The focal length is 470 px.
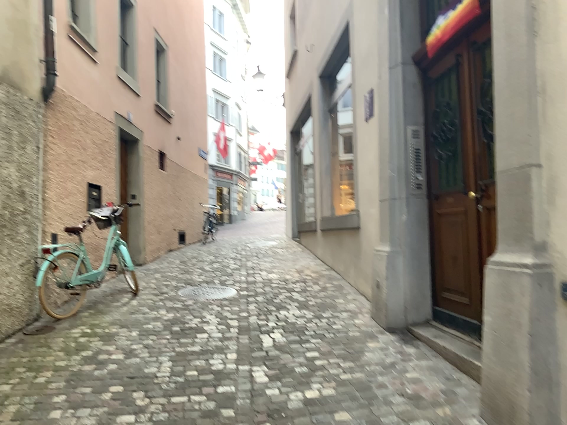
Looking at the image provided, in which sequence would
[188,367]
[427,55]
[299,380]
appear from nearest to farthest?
[299,380], [188,367], [427,55]

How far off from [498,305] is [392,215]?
185cm

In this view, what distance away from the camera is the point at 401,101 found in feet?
13.7

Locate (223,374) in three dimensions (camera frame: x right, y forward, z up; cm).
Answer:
(-38, 322, -110)

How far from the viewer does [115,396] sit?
2.91 metres

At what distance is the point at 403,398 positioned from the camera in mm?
2723

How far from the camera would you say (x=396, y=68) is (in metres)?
4.17

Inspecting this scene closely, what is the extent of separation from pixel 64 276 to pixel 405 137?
3.42 meters

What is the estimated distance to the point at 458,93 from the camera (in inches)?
143

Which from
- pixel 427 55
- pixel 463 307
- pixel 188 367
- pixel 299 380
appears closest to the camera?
pixel 299 380

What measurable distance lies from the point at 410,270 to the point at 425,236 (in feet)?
1.08

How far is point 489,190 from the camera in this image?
10.6 ft

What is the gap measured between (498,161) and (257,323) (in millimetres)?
2635

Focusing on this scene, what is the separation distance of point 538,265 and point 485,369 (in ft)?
2.21

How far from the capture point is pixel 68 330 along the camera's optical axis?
164 inches

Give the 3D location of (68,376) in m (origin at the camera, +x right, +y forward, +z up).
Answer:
(-1.42, 3.19, -1.11)

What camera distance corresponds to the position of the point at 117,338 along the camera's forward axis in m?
3.96

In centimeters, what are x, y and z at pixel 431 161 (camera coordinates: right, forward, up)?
(131, 405, 44)

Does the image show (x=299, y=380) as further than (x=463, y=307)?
No

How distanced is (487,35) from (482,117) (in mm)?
562

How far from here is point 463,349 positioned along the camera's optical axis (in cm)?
326
